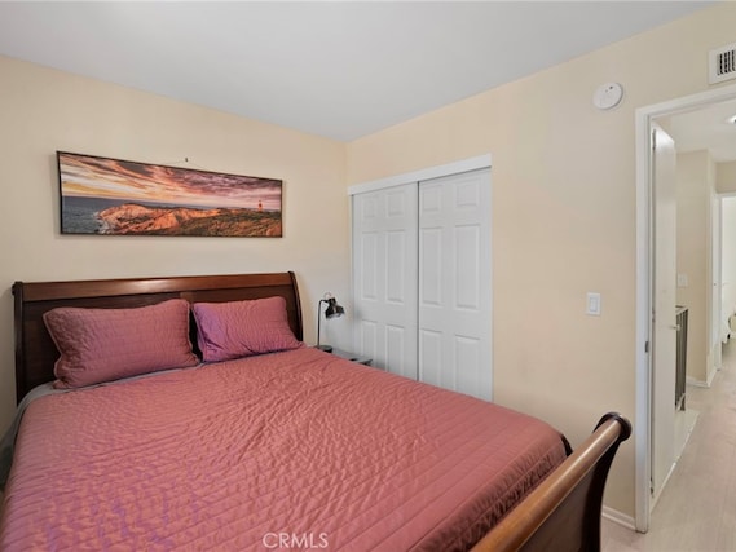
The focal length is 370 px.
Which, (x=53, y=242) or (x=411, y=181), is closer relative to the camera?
(x=53, y=242)

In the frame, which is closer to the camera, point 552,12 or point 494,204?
point 552,12

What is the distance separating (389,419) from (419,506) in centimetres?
51

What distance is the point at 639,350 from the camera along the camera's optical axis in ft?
5.80

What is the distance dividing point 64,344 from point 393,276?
7.03 ft

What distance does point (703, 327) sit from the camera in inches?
143

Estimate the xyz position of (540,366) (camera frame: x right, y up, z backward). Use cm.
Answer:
(102, -54, -216)

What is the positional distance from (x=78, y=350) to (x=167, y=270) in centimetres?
75

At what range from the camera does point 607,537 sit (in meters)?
1.78

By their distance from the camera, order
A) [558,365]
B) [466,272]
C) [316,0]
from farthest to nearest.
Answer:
[466,272] > [558,365] > [316,0]

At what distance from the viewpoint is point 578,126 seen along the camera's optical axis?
196 centimetres

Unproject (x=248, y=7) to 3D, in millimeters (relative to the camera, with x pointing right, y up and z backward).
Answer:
(-504, 1148, -1606)

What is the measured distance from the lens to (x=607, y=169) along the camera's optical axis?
73.2 inches

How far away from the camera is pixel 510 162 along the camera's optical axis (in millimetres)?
2260

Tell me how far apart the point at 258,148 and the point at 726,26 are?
276 cm

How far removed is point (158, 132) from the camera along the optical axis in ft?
8.11

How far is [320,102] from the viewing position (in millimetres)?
2584

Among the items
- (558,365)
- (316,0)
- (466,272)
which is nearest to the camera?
(316,0)

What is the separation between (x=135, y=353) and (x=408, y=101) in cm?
228

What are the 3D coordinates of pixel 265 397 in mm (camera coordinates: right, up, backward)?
(-469, -563, -1739)

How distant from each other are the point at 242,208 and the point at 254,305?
30.7 inches

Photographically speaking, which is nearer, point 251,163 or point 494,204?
point 494,204

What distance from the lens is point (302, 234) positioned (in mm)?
3216
